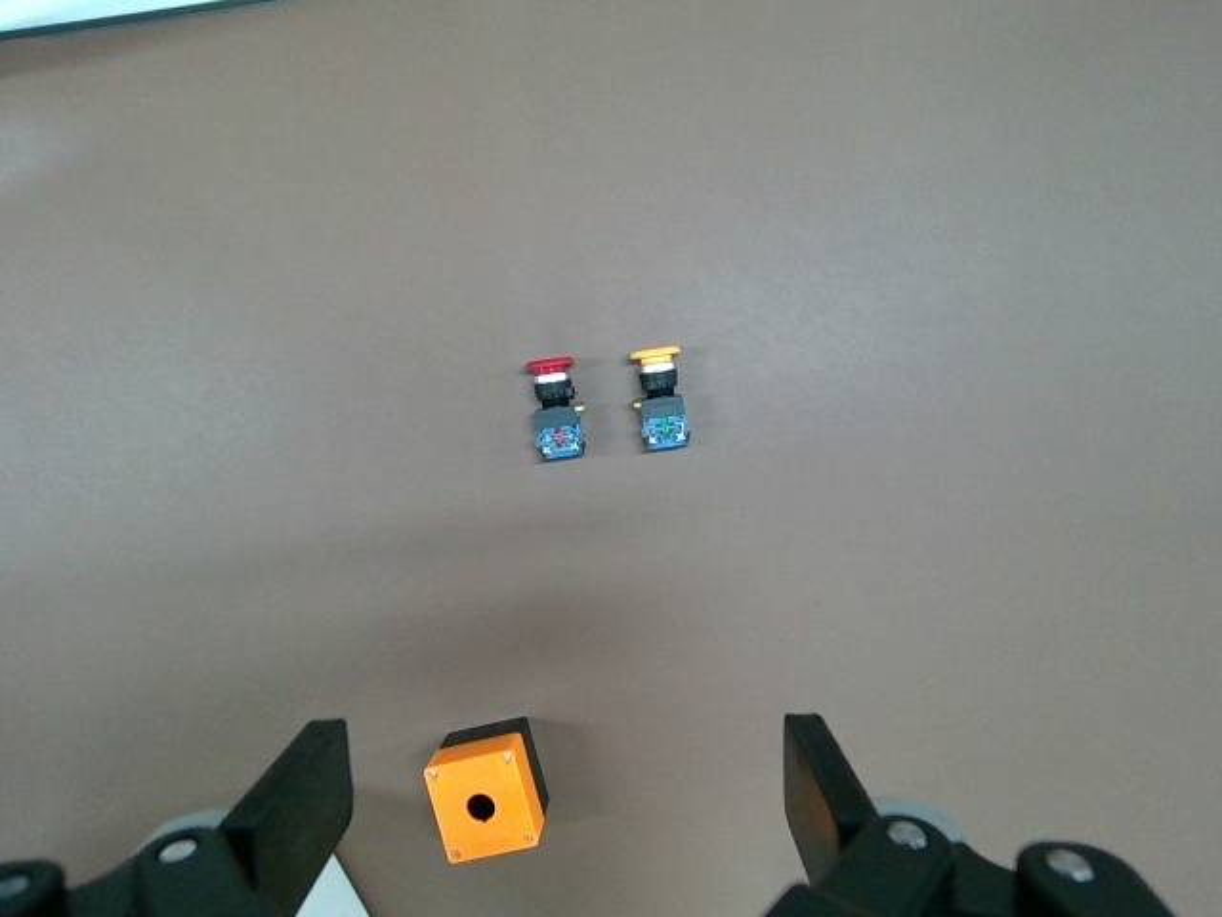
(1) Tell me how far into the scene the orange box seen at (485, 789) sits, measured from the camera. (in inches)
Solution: 22 in.
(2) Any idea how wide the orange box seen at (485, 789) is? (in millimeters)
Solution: 81 mm.
